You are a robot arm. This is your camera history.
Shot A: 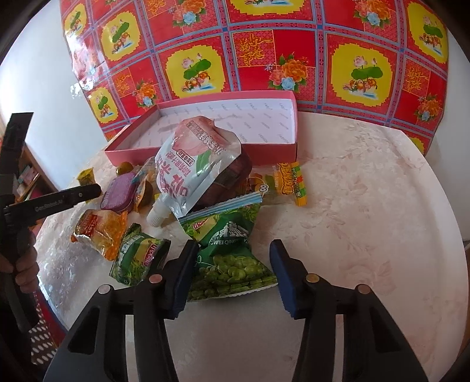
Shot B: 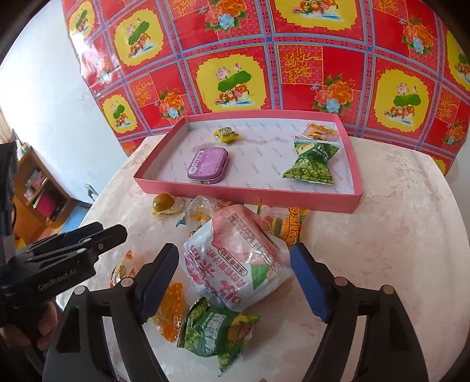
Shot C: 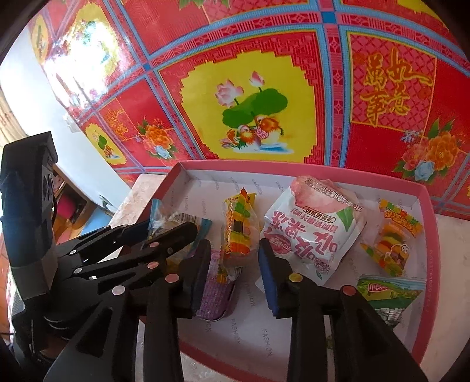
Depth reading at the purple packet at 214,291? 123 mm.
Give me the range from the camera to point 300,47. 75 mm.
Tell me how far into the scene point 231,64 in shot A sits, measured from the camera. 244 mm.
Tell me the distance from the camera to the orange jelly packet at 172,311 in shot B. 109 mm.
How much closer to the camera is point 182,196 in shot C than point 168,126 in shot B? 132 mm.
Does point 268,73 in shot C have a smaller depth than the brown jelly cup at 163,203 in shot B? Yes.
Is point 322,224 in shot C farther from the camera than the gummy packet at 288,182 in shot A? No.
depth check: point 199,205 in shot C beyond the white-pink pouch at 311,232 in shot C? Yes.
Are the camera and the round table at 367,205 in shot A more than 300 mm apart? No.
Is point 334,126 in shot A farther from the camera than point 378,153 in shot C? Yes.
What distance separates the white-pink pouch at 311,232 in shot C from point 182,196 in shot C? 160 mm.
